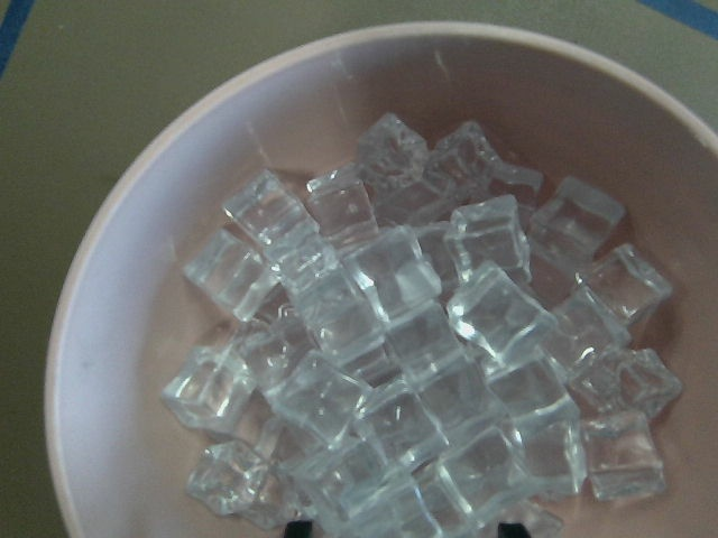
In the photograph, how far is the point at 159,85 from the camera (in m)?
0.228

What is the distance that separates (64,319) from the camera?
0.443 ft

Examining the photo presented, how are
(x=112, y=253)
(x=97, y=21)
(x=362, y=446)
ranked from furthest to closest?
(x=97, y=21) > (x=362, y=446) > (x=112, y=253)

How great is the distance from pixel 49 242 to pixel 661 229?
0.243 metres

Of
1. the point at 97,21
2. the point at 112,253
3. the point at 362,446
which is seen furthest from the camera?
the point at 97,21

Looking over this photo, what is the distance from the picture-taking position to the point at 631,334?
0.585 ft

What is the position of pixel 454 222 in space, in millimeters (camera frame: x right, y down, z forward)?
(32, -15, 173)

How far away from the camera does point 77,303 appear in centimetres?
13.6

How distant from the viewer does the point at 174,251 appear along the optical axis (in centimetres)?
17.0

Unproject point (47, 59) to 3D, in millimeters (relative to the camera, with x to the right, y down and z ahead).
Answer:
(-138, -92, 228)

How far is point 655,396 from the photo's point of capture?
6.93 inches

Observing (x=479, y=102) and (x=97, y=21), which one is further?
(x=97, y=21)

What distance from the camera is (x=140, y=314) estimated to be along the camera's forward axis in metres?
0.166

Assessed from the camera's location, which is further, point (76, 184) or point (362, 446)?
point (76, 184)

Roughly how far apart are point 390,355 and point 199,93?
14.5cm

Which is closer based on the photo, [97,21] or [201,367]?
[201,367]

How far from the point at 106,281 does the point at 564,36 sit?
0.204 m

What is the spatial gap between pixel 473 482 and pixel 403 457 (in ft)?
0.082

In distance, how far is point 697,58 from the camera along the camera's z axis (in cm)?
22.1

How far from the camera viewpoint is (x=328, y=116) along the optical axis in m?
0.160

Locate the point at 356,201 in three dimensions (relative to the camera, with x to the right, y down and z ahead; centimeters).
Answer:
(-0.1, -2.3, 18.0)

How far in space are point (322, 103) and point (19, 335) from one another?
0.599 feet

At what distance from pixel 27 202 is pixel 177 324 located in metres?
0.108
